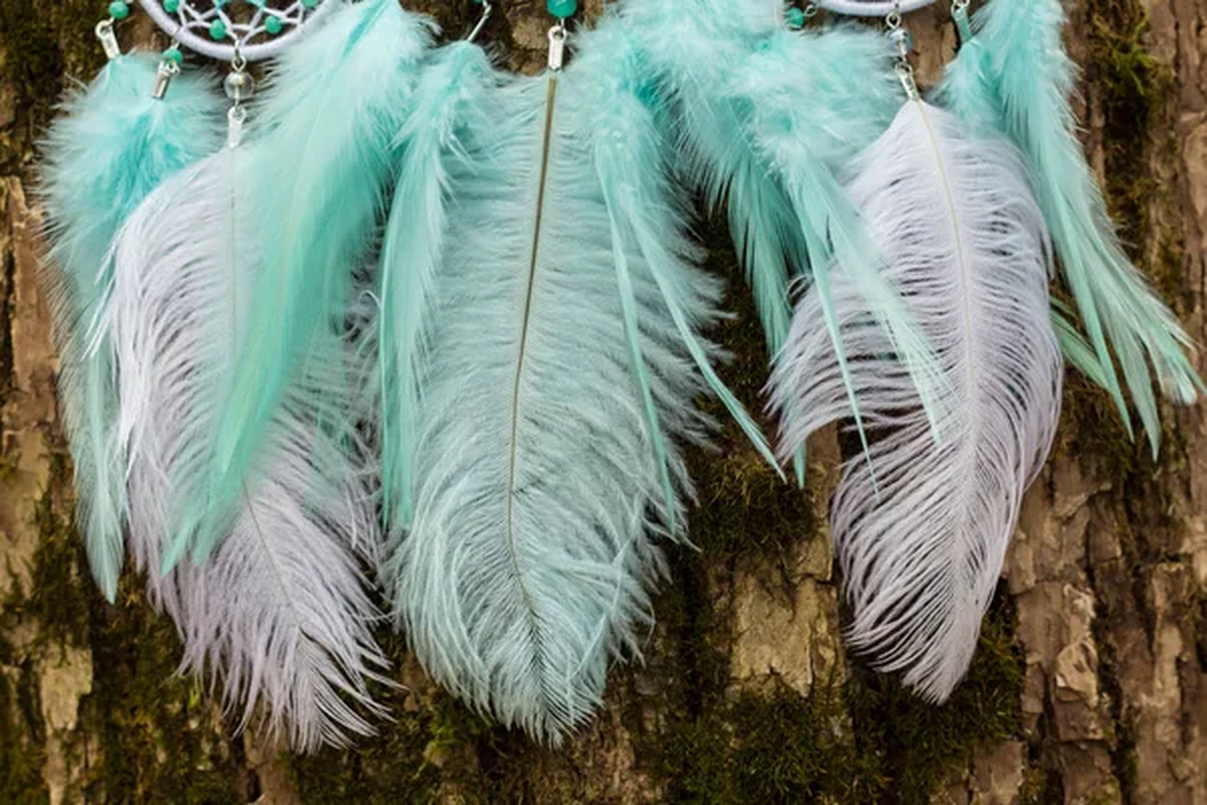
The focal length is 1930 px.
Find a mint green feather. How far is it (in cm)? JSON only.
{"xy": [542, 375], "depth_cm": 44.8}
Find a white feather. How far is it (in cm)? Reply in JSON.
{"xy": [292, 492], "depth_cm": 45.4}
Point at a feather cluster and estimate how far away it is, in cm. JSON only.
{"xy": [81, 278], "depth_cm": 47.0}
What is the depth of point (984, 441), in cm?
44.9
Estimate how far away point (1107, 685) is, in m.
0.466
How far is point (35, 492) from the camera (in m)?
0.478
